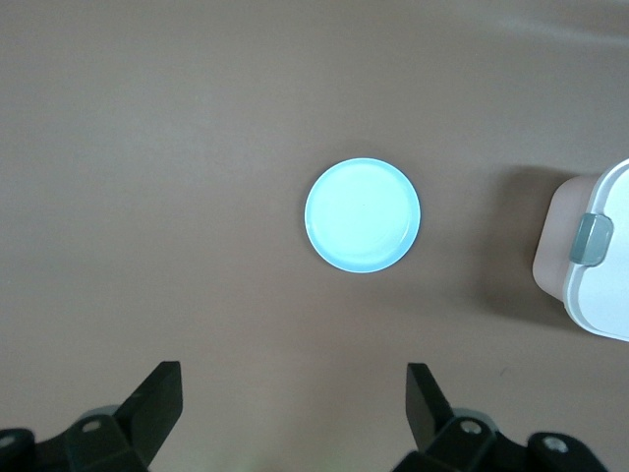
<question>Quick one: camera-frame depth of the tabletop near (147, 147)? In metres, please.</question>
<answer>0.624m.</answer>
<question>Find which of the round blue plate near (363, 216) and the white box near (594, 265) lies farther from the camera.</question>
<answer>The round blue plate.</answer>
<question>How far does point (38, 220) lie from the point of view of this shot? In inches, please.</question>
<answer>25.4in.</answer>
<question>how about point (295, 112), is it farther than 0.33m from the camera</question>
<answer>Yes.</answer>
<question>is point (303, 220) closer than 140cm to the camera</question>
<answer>Yes.</answer>
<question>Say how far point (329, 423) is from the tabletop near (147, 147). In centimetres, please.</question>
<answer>57.2cm.</answer>
